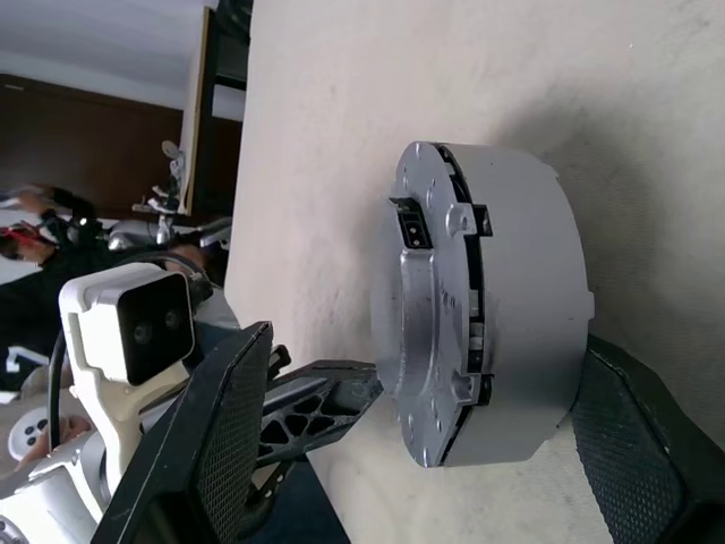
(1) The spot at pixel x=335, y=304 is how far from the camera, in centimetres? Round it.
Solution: 28 cm
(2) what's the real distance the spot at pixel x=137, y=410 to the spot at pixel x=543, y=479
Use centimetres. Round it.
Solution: 14 cm
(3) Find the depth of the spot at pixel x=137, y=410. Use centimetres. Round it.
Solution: 17 cm
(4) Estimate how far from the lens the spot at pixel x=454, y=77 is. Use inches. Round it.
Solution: 7 in
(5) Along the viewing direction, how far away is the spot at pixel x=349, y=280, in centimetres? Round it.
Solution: 26 cm
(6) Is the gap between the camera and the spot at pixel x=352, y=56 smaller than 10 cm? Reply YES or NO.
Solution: NO
